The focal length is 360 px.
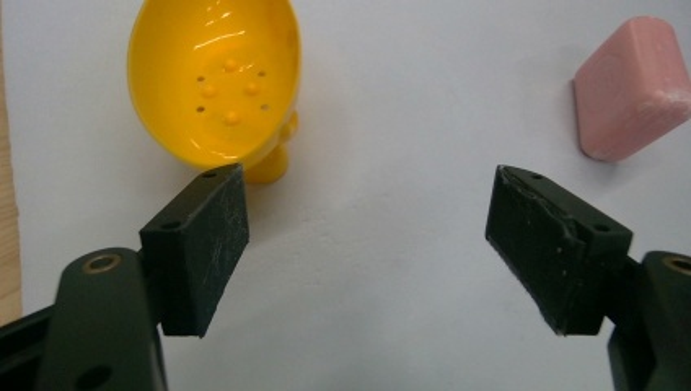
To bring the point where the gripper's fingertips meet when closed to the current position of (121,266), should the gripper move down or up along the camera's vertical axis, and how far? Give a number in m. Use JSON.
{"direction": "down", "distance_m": 0.019}

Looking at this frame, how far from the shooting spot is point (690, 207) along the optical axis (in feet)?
0.711

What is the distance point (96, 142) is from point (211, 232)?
0.151 meters

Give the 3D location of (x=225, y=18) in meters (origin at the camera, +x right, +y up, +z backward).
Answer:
(-0.065, 0.095, -0.189)

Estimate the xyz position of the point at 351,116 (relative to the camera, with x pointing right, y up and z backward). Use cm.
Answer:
(0.3, 4.9, -21.7)

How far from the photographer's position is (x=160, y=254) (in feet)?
0.237

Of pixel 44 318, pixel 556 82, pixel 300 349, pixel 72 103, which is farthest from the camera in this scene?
pixel 556 82

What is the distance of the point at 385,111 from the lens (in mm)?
222

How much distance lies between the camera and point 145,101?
146 millimetres

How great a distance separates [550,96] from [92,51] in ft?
0.990

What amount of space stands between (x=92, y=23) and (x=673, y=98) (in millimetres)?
340

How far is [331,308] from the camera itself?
0.165 m

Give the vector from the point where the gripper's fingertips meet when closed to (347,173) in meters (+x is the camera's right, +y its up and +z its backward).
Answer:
(-0.003, 0.008, -0.091)

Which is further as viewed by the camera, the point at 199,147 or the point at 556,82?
the point at 556,82

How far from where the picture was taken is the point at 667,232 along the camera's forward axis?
0.207 m

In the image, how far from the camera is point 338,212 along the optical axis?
0.187 meters

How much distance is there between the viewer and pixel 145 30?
15.9cm

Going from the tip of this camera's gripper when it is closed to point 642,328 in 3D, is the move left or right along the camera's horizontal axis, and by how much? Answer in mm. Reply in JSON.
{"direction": "right", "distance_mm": 49}

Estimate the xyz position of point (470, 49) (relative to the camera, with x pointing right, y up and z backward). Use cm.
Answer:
(9.2, 10.8, -25.9)

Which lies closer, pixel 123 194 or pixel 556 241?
pixel 556 241

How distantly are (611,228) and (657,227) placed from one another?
18.8 cm

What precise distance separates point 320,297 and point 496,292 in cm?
8.8

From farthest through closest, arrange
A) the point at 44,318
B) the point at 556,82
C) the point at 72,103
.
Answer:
the point at 556,82
the point at 72,103
the point at 44,318

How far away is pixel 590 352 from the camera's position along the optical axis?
17.0cm

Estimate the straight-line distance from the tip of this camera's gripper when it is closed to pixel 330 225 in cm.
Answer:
7.9

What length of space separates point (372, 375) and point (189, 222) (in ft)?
0.384

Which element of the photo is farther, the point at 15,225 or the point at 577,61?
the point at 577,61
